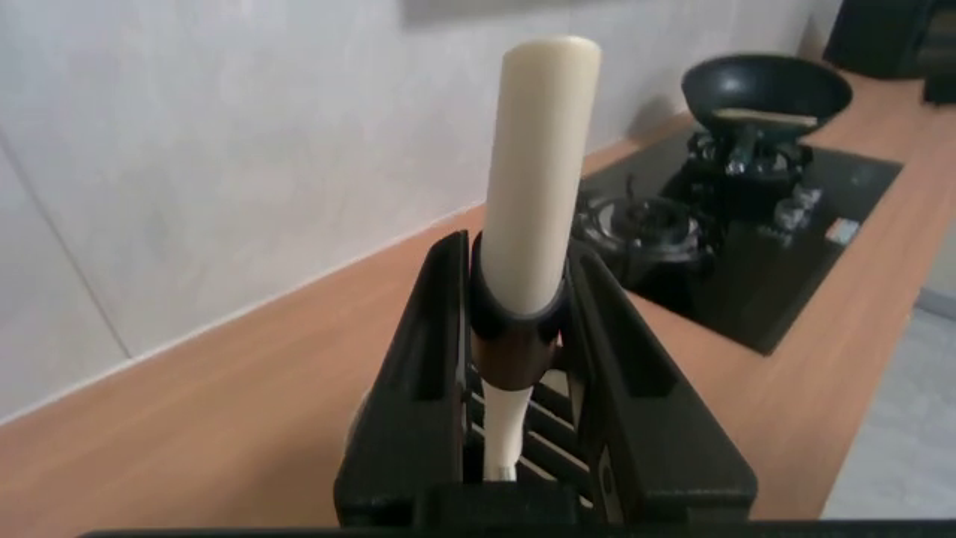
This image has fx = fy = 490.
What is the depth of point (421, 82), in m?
0.683
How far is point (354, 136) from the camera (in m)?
0.642
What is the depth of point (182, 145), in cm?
49.8
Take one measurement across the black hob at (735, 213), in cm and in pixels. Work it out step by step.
True span ≈ 36.9 cm
Endpoints: (624, 160), (836, 262)
Apparent span = √((836 - 624)² + (262 - 160)²) = 235 px
